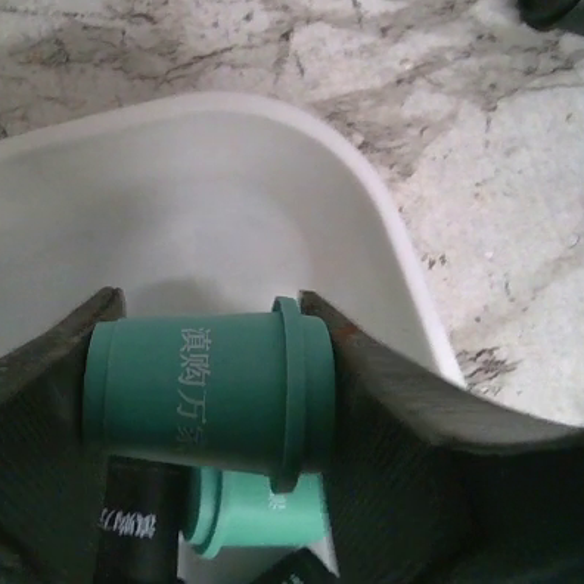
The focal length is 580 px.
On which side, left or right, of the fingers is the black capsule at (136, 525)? left
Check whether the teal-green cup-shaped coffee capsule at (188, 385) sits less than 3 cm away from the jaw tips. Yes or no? no
